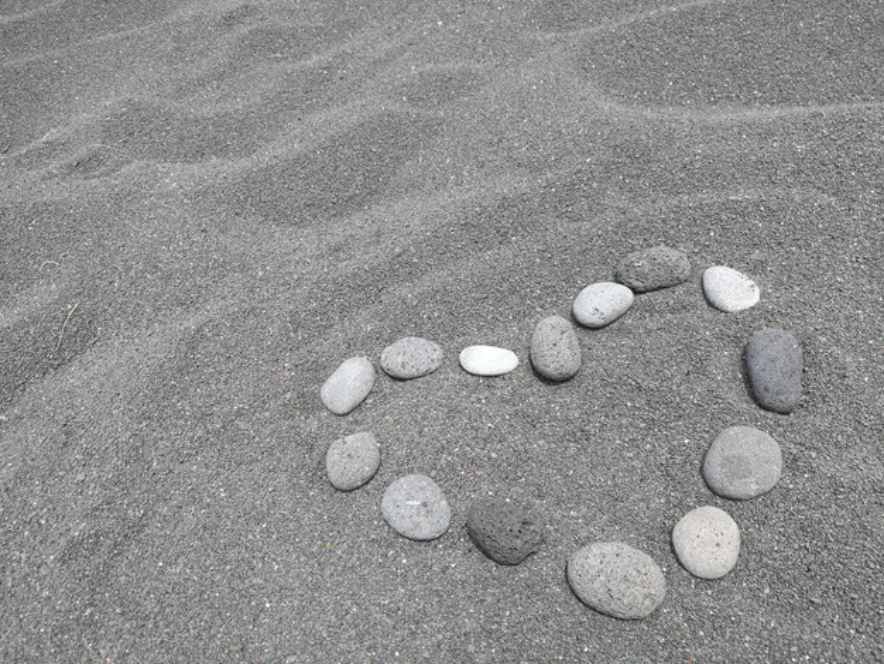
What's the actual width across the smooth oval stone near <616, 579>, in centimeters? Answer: 5.1 cm
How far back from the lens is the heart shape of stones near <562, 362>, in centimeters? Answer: 96.5 cm
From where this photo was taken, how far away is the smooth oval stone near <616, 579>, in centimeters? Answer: 86.3 cm
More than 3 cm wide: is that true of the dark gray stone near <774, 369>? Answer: yes
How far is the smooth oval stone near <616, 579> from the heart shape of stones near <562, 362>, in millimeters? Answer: 184 mm
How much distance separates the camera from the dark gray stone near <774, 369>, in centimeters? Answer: 93.7 cm
